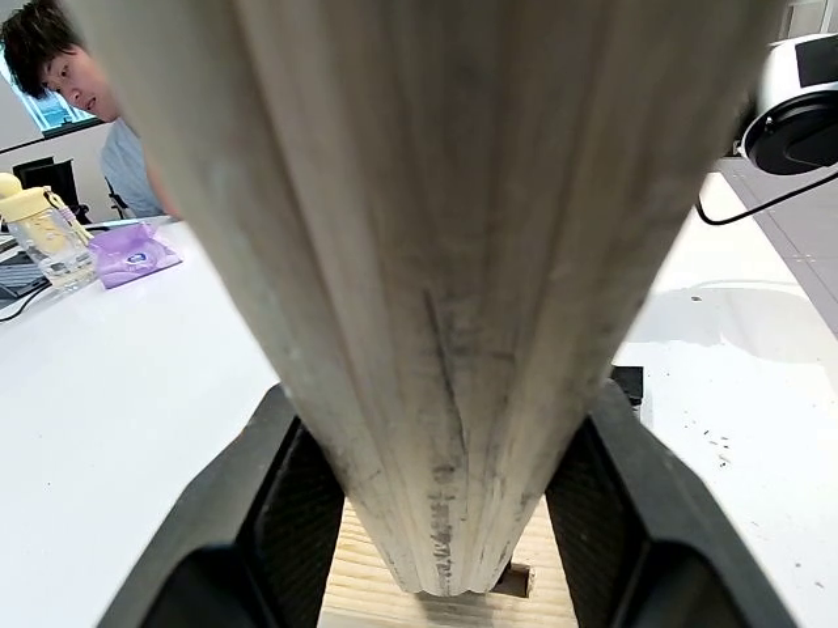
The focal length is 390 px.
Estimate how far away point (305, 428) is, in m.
0.065
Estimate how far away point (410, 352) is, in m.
0.051
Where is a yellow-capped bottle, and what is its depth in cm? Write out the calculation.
Pixel: (46, 229)
Edge pixels: (22, 246), (68, 209)
Size in the image = √((68 − 22)² + (246 − 209)²) = 59 px
Real size ≈ 8.6 cm
Distance from the camera = focal length × real size / size in the image = 390 × 8.6 / 59 = 56.8 cm
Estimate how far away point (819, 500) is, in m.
0.199
